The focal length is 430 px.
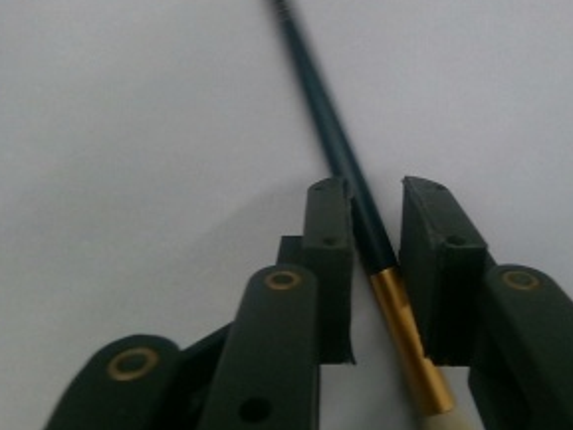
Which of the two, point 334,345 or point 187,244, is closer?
point 334,345

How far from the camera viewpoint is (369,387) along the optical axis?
10.2 cm

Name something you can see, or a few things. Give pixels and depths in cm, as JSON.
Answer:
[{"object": "thin paintbrush", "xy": [328, 121], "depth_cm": 11.3}]

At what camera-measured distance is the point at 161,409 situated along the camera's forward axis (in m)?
0.05

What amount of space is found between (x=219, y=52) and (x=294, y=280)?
3.14 inches

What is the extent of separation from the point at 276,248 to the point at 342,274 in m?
0.04

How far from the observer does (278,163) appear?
114 millimetres

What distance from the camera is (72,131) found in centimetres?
12.3

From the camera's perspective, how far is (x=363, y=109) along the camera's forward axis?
11.4cm

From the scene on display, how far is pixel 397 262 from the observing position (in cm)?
9.8

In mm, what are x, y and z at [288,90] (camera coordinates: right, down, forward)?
(1, -34, 118)

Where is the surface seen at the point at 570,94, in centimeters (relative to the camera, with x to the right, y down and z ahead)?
(7.7, -3.3, 10.8)

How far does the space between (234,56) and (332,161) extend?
4.2 cm

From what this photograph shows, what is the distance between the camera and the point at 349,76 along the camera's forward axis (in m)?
0.12

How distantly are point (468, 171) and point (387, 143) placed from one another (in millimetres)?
22

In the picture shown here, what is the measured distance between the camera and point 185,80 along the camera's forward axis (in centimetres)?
12.2

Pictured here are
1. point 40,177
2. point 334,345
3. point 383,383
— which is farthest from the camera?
point 40,177

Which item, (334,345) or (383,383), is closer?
(334,345)
